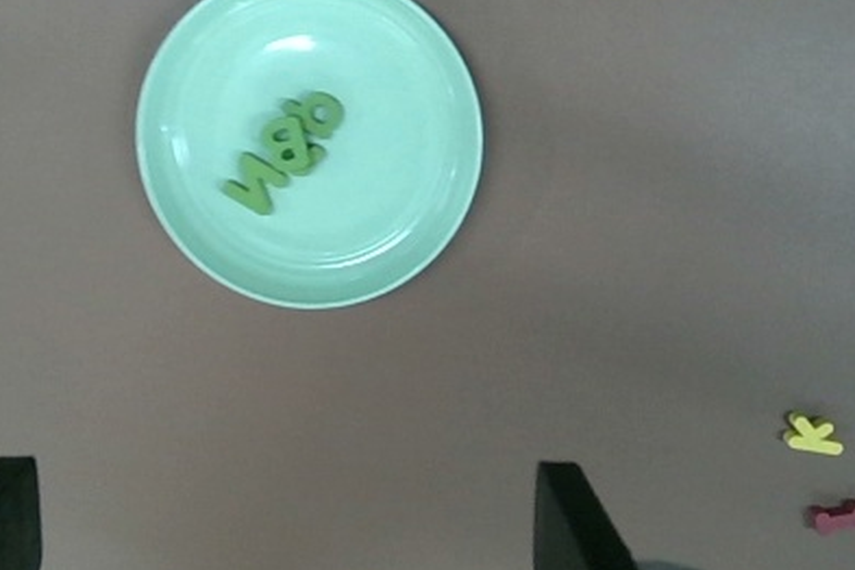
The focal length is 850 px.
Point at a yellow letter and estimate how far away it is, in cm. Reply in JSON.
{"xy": [812, 431], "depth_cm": 52.3}
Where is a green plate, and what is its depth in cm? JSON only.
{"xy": [192, 59], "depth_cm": 49.3}
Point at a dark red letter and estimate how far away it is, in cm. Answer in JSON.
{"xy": [838, 516], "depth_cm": 53.4}
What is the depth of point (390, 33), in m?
0.486
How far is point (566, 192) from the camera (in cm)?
50.9
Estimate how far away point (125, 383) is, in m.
0.553
